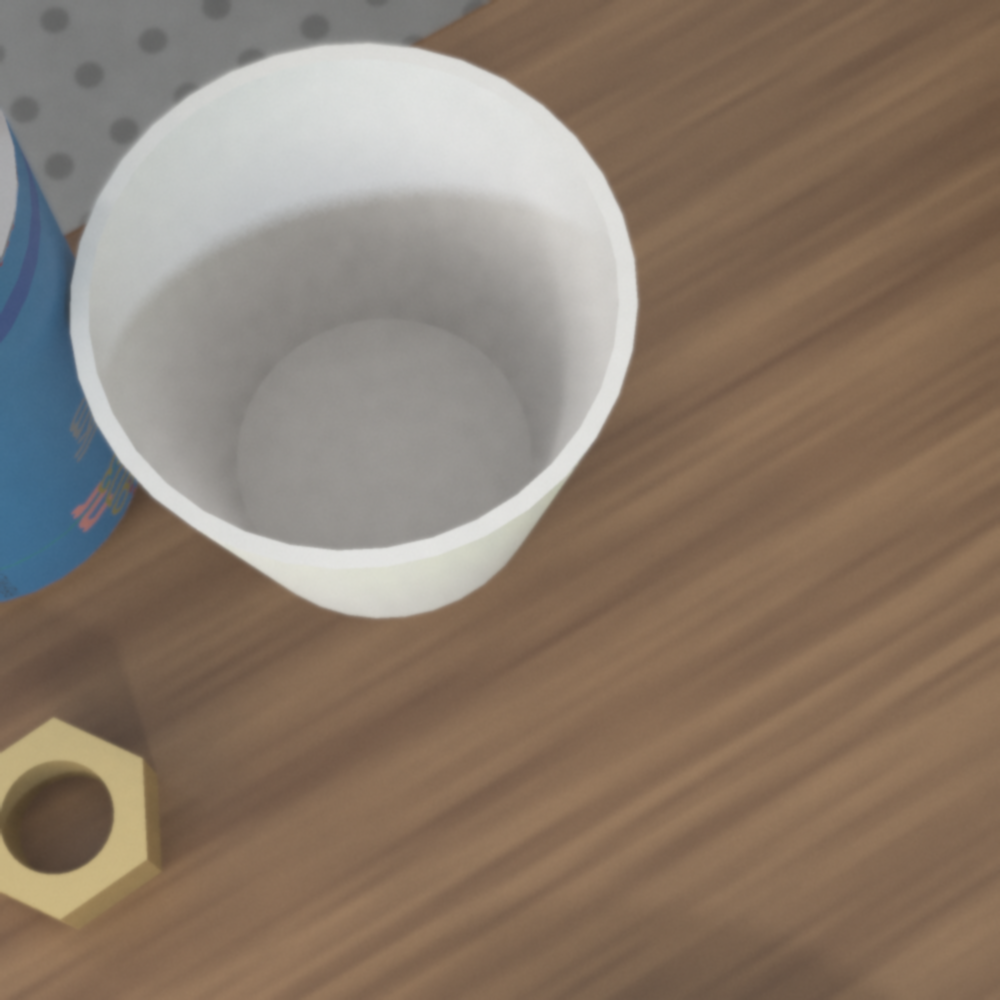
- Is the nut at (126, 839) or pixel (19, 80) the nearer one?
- Should be the nut at (126, 839).
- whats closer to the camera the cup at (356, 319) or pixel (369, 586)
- Pixel (369, 586) is in front.
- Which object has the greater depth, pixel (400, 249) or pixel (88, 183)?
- I'd go with pixel (88, 183).
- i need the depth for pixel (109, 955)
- Looks like 39.8 centimetres.
